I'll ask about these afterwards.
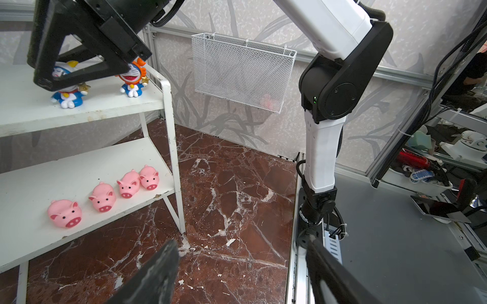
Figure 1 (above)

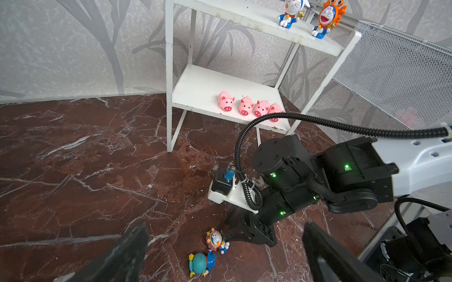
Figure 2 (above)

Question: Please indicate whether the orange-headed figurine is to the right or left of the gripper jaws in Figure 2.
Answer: right

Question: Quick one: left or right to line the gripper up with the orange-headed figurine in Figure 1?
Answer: left

